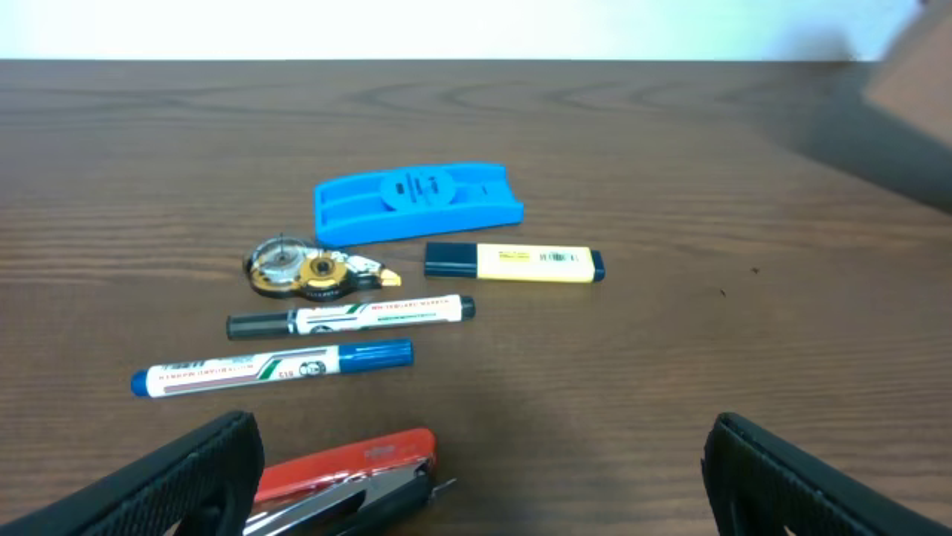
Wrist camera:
In the camera view, is neither 'the gripper is left of the gold-geared tape dispenser' nor 'the gold-geared tape dispenser is right of the gripper' false?
A: no
B: yes
A: no

If only the right half of the picture were kept, would the gold-geared tape dispenser be cropped out?
A: yes
B: no
A: yes

If an editor dragged the two together until they overlapped, respecting occlusion by depth, which of the red stapler or the gold-geared tape dispenser would stay fully visible?
A: the red stapler
B: the gold-geared tape dispenser
A: the red stapler

Suppose a depth-based mist overlay is applied to the picture. Which of the red stapler or the gold-geared tape dispenser would be hidden less by the mist?
A: the gold-geared tape dispenser
B: the red stapler
B: the red stapler

To close up the packing gap between the gripper and the red stapler, which direction should the red stapler be pushed, as seen from the camera, right or left?
A: left
B: right
B: right

Which direction, right or left, do you sweep the red stapler to get it farther from the gripper, as the camera sees it?
A: left
B: right
A: left

